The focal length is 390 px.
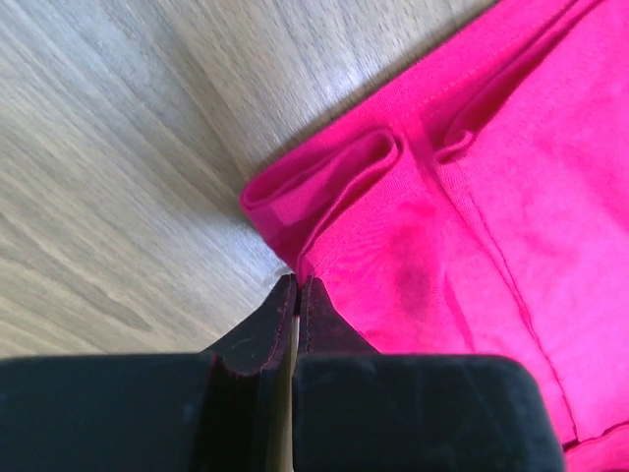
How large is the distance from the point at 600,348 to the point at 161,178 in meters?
0.292

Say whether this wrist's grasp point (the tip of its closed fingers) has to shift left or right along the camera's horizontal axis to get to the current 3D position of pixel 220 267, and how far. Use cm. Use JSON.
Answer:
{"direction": "left", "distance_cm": 3.4}

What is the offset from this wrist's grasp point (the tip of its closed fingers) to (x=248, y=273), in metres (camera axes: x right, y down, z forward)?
(-0.023, -0.003, 0.014)

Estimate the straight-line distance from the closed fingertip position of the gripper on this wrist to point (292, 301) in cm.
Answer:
3.7

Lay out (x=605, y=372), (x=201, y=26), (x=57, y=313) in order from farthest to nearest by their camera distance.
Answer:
1. (x=605, y=372)
2. (x=57, y=313)
3. (x=201, y=26)

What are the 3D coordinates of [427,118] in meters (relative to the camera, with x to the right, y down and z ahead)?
(0.039, -0.044, 0.136)

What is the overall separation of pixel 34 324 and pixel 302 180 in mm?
125

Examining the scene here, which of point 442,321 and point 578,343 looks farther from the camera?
point 578,343

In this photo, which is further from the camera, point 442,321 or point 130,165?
point 442,321

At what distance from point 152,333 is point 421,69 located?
0.503 ft

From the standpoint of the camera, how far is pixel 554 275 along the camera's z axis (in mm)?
199

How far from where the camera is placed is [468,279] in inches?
7.58

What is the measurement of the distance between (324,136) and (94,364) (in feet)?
0.364

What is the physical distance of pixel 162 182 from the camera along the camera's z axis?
131mm

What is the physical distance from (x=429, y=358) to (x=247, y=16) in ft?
0.356

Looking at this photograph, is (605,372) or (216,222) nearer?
(216,222)

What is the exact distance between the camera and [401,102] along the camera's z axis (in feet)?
0.427

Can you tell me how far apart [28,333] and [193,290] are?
0.070 meters

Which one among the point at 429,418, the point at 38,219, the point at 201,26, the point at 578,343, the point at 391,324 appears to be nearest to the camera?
the point at 429,418

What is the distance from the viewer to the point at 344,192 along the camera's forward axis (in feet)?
0.461

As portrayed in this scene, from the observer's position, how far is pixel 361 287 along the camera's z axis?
177mm

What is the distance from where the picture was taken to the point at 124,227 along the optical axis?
0.138 m

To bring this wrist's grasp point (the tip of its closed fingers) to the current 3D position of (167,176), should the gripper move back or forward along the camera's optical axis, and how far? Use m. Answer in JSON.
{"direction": "back", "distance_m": 0.019}

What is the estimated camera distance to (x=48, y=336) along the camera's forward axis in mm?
161

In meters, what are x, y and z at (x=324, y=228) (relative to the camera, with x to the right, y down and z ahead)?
(0.003, -0.005, 0.149)

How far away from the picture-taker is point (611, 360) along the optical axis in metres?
0.272

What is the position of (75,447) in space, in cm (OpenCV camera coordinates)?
(-1.8, 1.6, 2.9)
